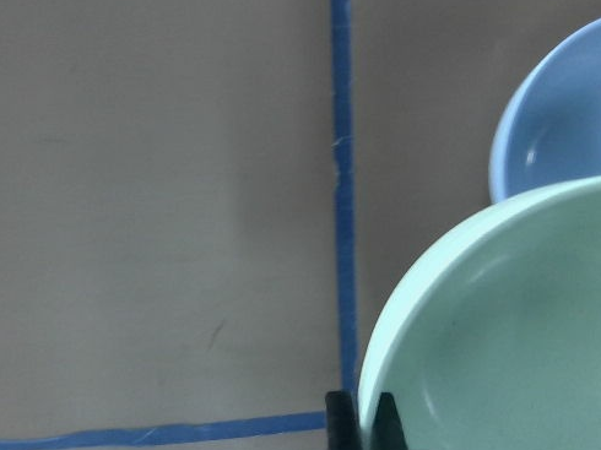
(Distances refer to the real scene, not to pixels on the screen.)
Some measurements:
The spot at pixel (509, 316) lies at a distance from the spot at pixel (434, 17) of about 6.8 in.
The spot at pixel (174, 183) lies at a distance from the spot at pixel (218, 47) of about 2.8 in.
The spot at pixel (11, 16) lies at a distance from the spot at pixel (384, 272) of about 8.9 in.
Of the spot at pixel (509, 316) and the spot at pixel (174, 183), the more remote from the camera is the spot at pixel (174, 183).
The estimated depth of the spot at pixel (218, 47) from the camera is 11.3 in.
